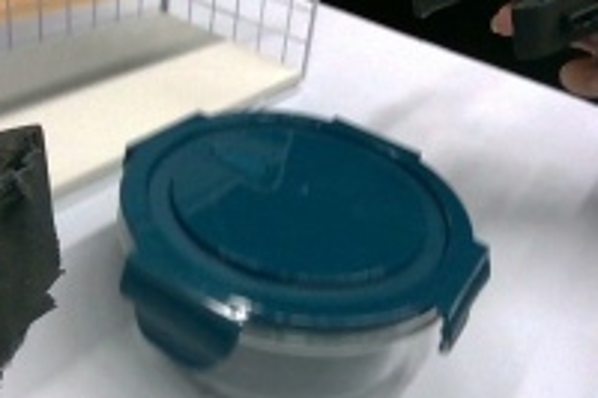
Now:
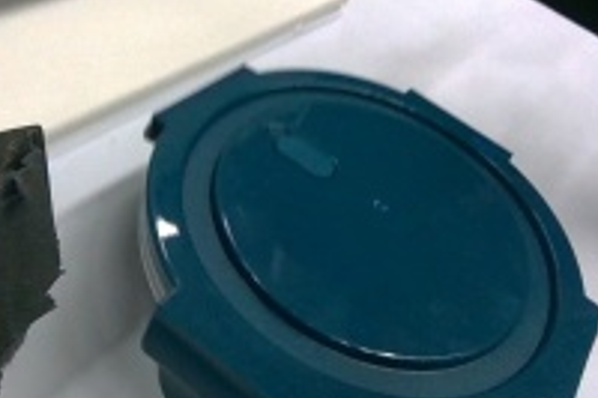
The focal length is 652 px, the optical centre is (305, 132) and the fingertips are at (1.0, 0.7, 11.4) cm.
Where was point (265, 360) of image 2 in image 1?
[206, 287]
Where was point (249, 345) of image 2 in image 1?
[195, 279]
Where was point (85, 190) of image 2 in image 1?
[86, 230]
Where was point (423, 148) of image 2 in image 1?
[341, 153]
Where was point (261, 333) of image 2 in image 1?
[204, 271]
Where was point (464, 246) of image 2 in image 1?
[372, 212]
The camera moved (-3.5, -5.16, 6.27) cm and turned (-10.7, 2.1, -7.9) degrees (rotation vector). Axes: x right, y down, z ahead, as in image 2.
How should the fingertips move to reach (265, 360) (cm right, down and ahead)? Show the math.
In image 1: (206, 287)
Lens distortion: small
With the camera's turn undone = (206, 287) rotated by (10.7, -2.1, 7.9) degrees = (172, 147)
Shift in y = 147 - 360 = -213 px
Pixels from centre = 147 - 132 = 15 px
Depth = (focal length * move down - pixels from centre * move ahead) / shift = (652 * (-5.16) - 15 * 6.27) / (-213) = (-3364.32 - 94.05) / (-213) = -3458.37 / (-213) = 16.2 cm
Right of the camera = (x - centre x) * depth / focal length = (265 - 305) * 16.2 / 652 = -1.0 cm
Down from the camera = (y - centre y) * depth / focal length = (360 - 132) * 16.2 / 652 = 5.7 cm
From the fingertips = (right, down, depth) - fingertips = (-1.0, 5.7, 16.2) - (1.0, 0.7, 11.4) = (-2.0, 5.0, 4.8) cm
Between the fingers? no
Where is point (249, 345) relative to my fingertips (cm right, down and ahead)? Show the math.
In image 1: (195, 279)
Lens distortion: small
With the camera's turn undone = (195, 279) rotated by (10.7, -2.1, 7.9) degrees = (162, 138)
Shift in y = 138 - 345 = -207 px
Pixels from centre = 138 - 132 = 6 px
Depth = (focal length * move down - pixels from centre * move ahead) / shift = (652 * (-5.16) - 6 * 6.27) / (-207) = (-3364.32 - 37.62) / (-207) = -3401.94 / (-207) = 16.4 cm
Right of the camera = (x - centre x) * depth / focal length = (249 - 305) * 16.4 / 652 = -1.4 cm
Down from the camera = (y - centre y) * depth / focal length = (345 - 132) * 16.4 / 652 = 5.4 cm
From the fingertips = (right, down, depth) - fingertips = (-1.4, 5.4, 16.4) - (1.0, 0.7, 11.4) = (-2.4, 4.7, 5.0) cm
Between the fingers? no
